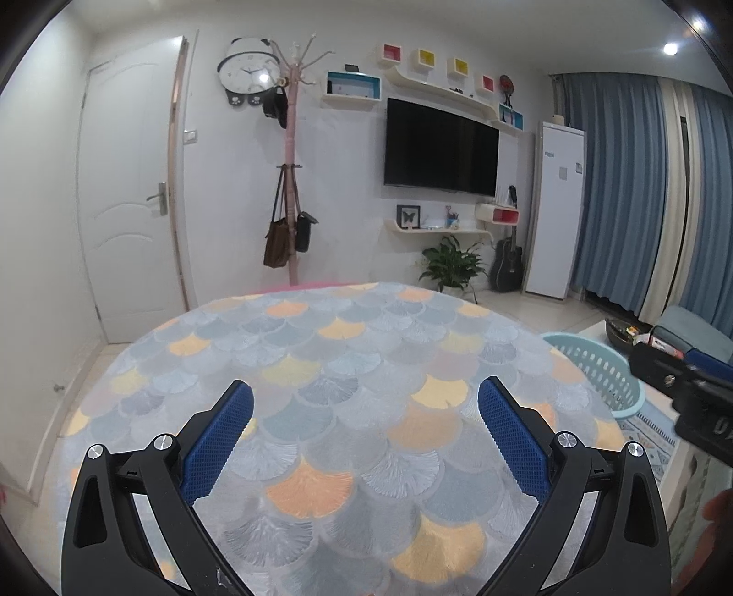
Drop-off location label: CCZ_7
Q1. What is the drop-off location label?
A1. The drop-off location label is CCZ_7.

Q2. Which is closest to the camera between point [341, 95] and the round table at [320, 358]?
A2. The round table at [320, 358] is in front.

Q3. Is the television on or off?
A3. The television is off.

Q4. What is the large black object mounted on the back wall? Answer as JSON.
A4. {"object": "television"}

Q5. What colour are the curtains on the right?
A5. The curtains are blue, with cream sections.

